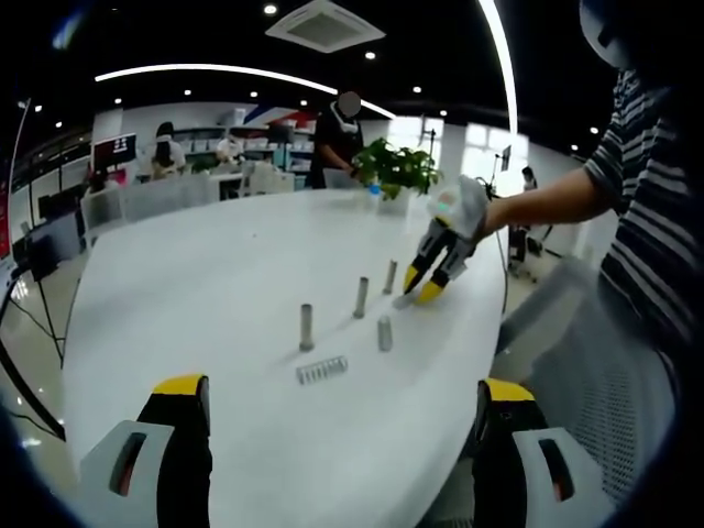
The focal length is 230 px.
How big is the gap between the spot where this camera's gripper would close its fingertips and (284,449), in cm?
10.7

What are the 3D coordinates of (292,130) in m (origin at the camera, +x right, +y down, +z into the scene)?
(-0.988, -2.508, 3.479)

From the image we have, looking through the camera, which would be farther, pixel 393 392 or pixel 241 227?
pixel 241 227

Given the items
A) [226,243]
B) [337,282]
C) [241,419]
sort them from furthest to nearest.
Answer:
[226,243], [337,282], [241,419]

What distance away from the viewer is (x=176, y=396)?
65 mm

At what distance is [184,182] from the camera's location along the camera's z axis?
832 mm

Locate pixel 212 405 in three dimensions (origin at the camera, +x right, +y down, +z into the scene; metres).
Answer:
(-0.128, 0.125, 0.167)

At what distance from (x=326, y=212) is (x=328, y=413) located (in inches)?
30.63

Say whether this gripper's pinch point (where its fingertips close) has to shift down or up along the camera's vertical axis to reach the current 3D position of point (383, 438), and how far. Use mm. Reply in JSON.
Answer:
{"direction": "down", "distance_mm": 86}

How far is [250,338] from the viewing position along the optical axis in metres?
0.26

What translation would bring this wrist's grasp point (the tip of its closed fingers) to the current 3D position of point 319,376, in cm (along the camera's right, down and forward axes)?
(-3.3, 4.8, 10.6)

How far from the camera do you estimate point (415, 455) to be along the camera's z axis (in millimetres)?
147

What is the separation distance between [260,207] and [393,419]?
93.1cm

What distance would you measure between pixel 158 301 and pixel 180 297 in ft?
0.14

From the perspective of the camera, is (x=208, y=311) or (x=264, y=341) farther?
(x=208, y=311)

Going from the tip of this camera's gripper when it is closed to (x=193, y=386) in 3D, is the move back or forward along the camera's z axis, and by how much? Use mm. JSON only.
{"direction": "back", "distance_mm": 39}

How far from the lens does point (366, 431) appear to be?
0.559 ft

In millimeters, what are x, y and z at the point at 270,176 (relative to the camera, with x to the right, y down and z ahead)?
(-986, -1214, 2655)

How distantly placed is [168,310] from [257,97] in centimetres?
560.4

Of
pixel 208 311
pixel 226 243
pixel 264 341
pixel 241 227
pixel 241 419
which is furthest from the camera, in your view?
pixel 241 227

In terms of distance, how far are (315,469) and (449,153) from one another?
213.06 inches

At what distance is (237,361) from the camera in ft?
0.73

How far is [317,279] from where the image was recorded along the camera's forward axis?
0.40 m

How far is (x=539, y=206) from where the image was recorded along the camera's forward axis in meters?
0.29

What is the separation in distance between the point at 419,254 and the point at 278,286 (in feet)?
0.77

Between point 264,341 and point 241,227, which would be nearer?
point 264,341

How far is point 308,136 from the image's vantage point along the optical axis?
444.3 centimetres
